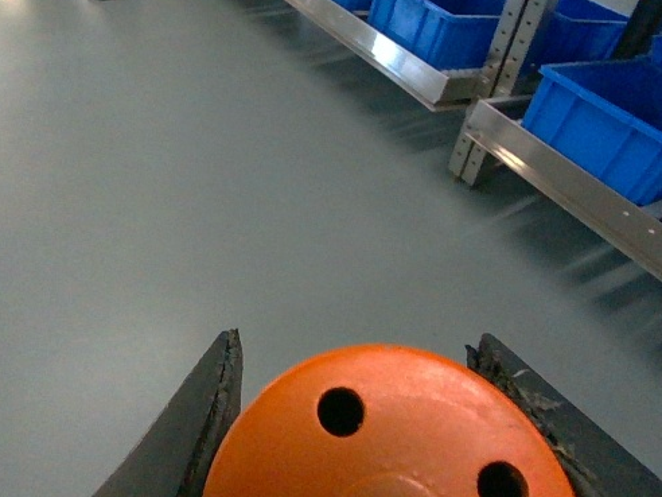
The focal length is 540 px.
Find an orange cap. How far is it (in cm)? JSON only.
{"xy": [396, 445], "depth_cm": 6.5}
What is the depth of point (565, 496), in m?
0.06
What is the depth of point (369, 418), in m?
0.07
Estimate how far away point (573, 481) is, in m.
0.07
